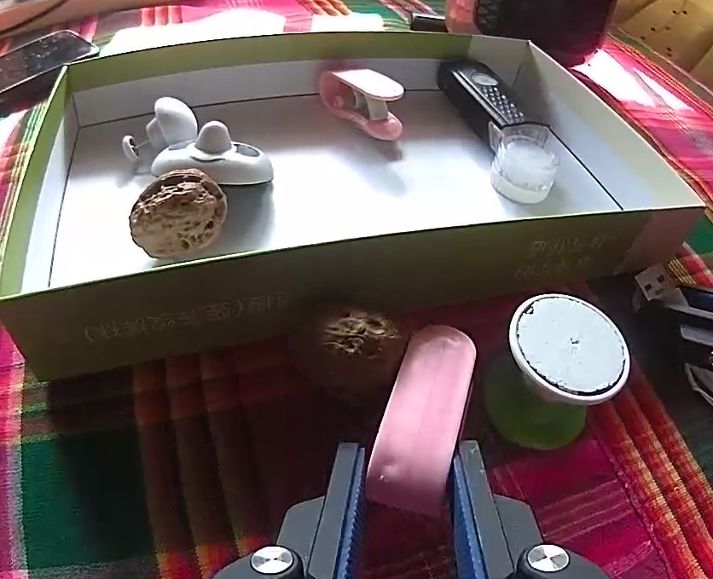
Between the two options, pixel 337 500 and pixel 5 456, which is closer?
pixel 337 500

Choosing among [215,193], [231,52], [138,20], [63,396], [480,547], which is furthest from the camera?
[138,20]

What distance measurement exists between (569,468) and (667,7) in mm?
808

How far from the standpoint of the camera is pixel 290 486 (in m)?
0.126

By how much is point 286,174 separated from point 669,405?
0.168 meters

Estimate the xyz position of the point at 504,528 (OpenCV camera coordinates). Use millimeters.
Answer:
(26, 43, 84)

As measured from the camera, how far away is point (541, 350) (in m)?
0.123

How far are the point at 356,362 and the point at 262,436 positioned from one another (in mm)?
33

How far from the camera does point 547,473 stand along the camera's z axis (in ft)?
0.437

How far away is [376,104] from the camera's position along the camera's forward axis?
0.220 metres

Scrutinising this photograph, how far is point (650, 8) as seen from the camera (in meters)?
0.642

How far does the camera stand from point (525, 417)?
0.443ft

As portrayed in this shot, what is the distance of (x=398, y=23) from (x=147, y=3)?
203 millimetres

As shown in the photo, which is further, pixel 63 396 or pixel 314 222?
pixel 314 222

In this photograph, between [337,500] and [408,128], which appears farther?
[408,128]

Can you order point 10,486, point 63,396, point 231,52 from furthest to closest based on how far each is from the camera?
1. point 231,52
2. point 63,396
3. point 10,486

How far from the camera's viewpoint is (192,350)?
144 mm

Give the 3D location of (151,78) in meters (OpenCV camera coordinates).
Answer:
(-0.096, -0.098, 0.217)

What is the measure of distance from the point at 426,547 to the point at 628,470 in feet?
0.220

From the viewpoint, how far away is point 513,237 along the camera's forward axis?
0.151m

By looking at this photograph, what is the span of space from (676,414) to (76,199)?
9.27 inches

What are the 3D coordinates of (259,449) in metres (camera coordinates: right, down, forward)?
(-0.026, 0.041, 0.132)

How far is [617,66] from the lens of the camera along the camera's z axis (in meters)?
0.374
